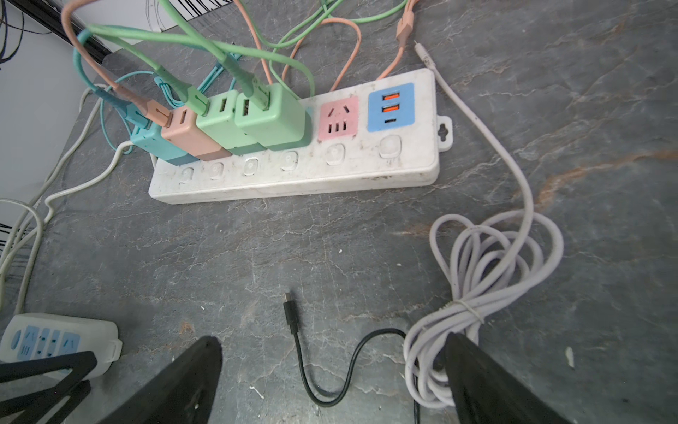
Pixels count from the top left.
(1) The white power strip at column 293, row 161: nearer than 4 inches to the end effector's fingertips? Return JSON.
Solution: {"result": false}
